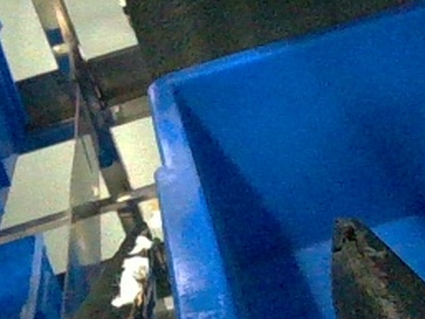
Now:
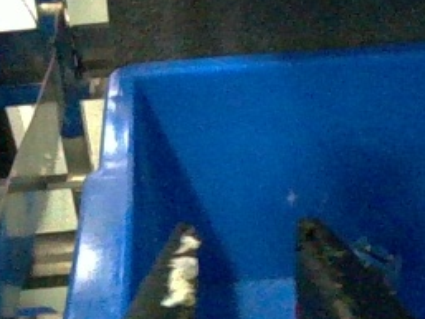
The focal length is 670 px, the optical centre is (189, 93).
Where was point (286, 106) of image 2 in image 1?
[308, 83]
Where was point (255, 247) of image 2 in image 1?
[307, 215]
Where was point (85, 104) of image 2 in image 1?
[114, 131]
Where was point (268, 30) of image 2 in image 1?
[278, 21]
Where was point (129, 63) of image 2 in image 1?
[162, 75]
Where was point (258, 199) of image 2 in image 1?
[301, 171]
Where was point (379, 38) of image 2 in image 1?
[376, 7]
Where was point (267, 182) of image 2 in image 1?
[305, 154]
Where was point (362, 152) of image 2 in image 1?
[384, 110]
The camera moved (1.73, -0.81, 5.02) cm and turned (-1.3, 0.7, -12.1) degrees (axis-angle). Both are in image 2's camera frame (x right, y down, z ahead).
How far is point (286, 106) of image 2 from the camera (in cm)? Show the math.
Same point in image 1: (308, 83)
Lens distortion: small
Without the rotation = (308, 83) rotated by (1.3, -0.7, 12.1) degrees = (301, 92)
Parallax in x = 301 - 286 = 15 px
Pixels from centre = 301 - 189 = 112 px
Depth = (focal length × move right - pixels from centre × move ahead) / parallax = (670 × 1.73 - 112 × 5.02) / 15 = (1159.1 - 562.24) / 15 = 596.86 / 15 = 39.8 cm
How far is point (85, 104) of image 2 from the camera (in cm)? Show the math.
Same point in image 1: (114, 131)
Lens distortion: small
Without the rotation = (114, 131) rotated by (1.3, -0.7, 12.1) degrees = (101, 98)
Parallax in x = 101 - 85 = 16 px
Pixels from centre = 101 - 189 = -88 px
Depth = (focal length × move right - pixels from centre × move ahead) / parallax = (670 × 1.73 - (-88) × 5.02) / 16 = (1159.1 - (-441.76)) / 16 = 1600.86 / 16 = 100.1 cm
